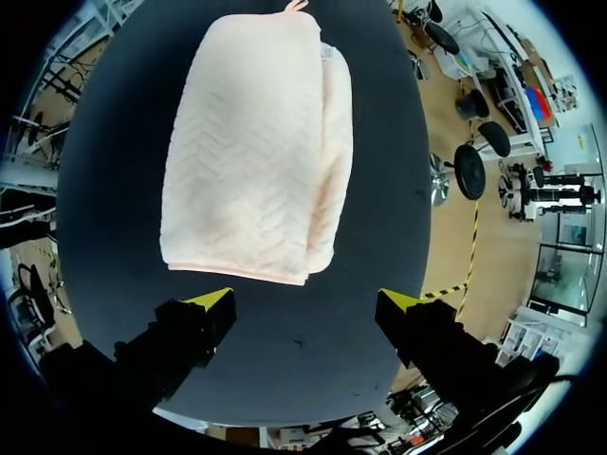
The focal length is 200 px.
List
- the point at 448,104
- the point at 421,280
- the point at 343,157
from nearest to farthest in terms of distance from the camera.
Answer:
1. the point at 343,157
2. the point at 421,280
3. the point at 448,104

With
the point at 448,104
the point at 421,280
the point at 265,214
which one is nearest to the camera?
the point at 265,214

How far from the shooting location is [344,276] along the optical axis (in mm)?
246

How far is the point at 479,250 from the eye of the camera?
4.046ft

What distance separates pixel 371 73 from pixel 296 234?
0.907 ft

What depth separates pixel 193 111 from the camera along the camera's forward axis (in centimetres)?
17.1

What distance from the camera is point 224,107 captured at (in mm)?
176

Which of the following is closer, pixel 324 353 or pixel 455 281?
pixel 324 353

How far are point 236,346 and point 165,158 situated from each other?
26.5 cm

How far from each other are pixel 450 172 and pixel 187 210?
4.304 feet

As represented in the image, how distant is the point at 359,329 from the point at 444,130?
4.953 feet

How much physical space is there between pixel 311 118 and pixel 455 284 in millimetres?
1615

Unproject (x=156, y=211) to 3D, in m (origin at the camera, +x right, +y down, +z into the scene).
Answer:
(-0.190, -0.017, 0.198)

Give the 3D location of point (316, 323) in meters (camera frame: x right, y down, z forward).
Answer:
(0.011, 0.131, 0.243)

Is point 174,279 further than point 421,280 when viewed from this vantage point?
No

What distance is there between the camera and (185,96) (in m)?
0.169

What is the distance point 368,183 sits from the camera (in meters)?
0.244

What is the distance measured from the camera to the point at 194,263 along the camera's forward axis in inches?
6.28

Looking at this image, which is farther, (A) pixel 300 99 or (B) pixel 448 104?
(B) pixel 448 104

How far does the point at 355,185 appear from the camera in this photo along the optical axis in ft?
0.791

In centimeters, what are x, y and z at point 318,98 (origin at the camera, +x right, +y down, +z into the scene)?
(1.2, -14.7, 19.8)

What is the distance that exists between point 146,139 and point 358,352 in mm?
440

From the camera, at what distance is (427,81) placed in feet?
3.460
